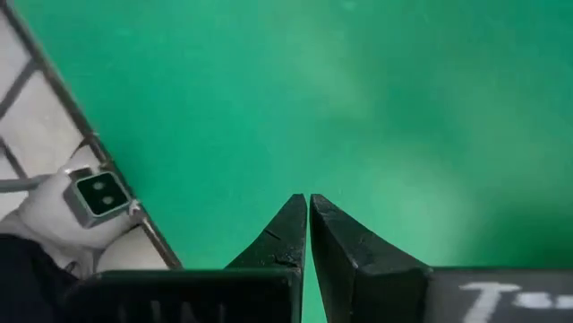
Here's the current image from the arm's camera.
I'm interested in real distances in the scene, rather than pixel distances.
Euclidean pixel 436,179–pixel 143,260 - 31.6 centimetres
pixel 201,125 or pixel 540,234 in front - pixel 540,234
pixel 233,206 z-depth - 28.0 centimetres
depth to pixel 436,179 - 21.4 centimetres
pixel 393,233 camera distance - 23.2 centimetres
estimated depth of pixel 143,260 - 33.6 centimetres
